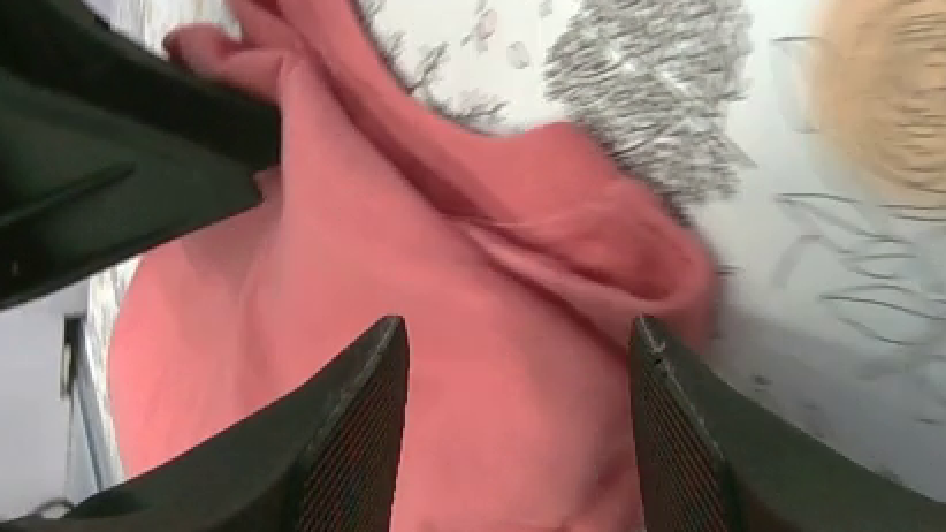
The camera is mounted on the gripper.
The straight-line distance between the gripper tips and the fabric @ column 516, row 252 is 3.4 centimetres.
